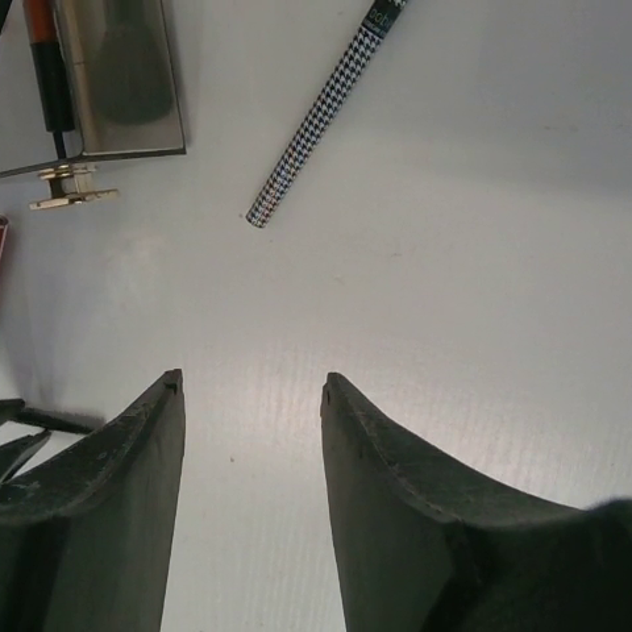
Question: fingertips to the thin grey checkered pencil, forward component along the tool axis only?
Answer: 0.112 meters

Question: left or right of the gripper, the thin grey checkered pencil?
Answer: right

